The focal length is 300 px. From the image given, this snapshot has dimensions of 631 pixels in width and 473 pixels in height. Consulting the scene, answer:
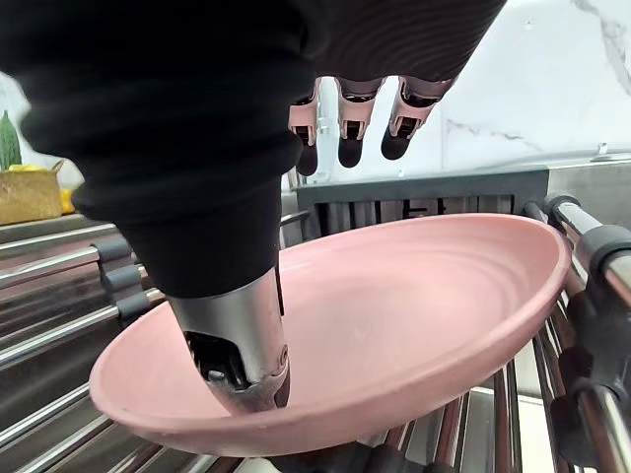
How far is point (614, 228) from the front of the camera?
0.10m

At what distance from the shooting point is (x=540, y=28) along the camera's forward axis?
0.33 metres

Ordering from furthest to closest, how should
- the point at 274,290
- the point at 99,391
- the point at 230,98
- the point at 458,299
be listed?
the point at 458,299 → the point at 99,391 → the point at 274,290 → the point at 230,98

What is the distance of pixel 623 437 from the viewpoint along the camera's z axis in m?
0.07

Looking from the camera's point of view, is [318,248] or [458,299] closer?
[458,299]

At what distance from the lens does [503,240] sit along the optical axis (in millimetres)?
159

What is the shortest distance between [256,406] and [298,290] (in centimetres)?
15.4

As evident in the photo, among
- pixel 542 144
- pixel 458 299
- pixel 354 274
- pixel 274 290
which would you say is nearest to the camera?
pixel 274 290

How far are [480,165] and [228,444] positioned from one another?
420mm

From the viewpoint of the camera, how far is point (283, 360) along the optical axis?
79 millimetres

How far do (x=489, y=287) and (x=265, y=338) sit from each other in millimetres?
126

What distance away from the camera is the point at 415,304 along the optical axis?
16.6 cm

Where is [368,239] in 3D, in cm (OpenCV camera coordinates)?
(5.1, -0.7, 25.3)

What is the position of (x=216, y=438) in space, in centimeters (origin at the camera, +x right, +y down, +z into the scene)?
(-2.2, 4.7, 7.3)

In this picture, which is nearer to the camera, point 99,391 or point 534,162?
point 99,391

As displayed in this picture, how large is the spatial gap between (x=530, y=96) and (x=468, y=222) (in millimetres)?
264

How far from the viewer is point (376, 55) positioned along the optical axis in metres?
0.07

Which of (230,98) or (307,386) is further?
(307,386)

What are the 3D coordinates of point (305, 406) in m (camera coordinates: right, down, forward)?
(-0.001, 0.037, 0.069)

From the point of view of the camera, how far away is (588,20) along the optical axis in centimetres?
30.5

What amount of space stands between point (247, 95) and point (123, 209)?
26 millimetres

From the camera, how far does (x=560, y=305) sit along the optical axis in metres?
0.10

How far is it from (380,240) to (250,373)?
0.628 ft
